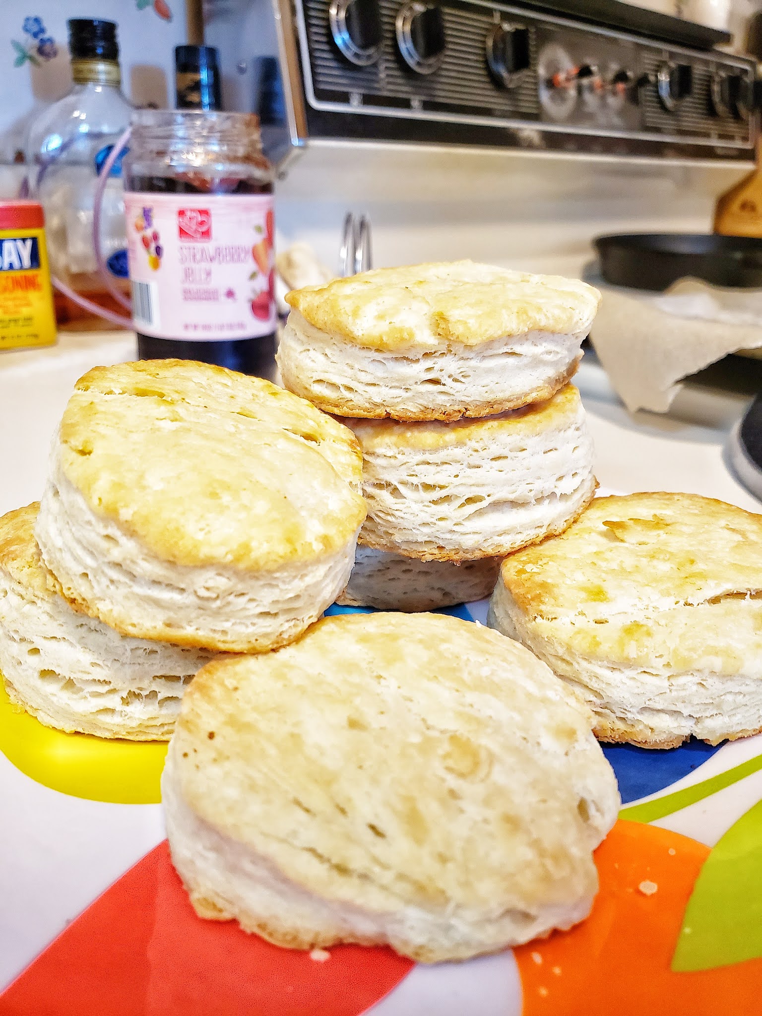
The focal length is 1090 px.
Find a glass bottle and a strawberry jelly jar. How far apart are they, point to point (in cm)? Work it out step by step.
Glass bottle: pixel (79, 164), depth ≈ 73.9 cm
Strawberry jelly jar: pixel (201, 238), depth ≈ 59.5 cm
Gap across the image ≈ 13.6 cm
Depth gap = 73.9 − 59.5 = 14.4 cm
Total distance = √(gap across the image² + depth gap²) = √(13.6² + 14.4²) = 19.8 cm
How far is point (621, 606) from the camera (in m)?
0.446
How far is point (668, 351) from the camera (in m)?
0.705
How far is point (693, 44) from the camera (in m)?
0.892
